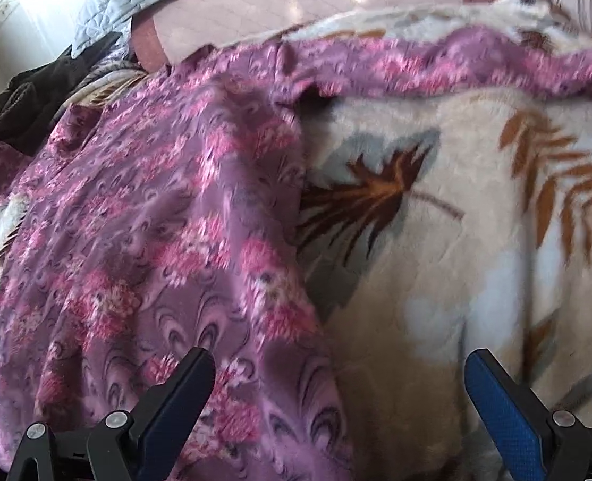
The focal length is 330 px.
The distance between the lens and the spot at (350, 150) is 21.4 centimeters.
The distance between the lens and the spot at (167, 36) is 51.7 centimeters.
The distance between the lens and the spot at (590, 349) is 9.4 centimeters.
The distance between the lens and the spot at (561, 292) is 11.1 centimeters.
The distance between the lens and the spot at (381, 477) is 11.1 centimeters.
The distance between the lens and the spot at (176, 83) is 37.8 centimeters.
